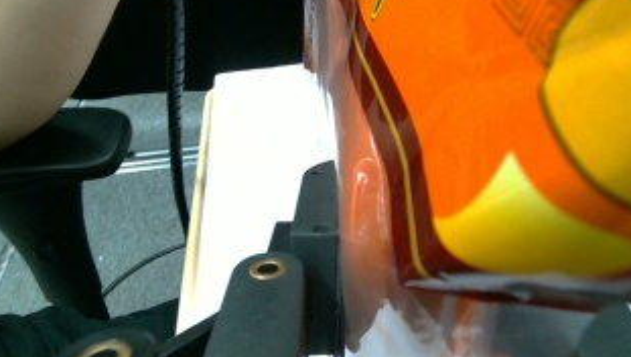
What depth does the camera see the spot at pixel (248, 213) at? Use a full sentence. The distance between the lens and the spot at pixel (248, 213) is 0.349 m.
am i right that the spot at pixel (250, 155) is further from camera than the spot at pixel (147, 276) No.
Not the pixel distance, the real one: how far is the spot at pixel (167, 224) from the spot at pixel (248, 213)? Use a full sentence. The 3D distance between the spot at pixel (167, 224) and the spot at pixel (248, 213) comes to 0.901 m.
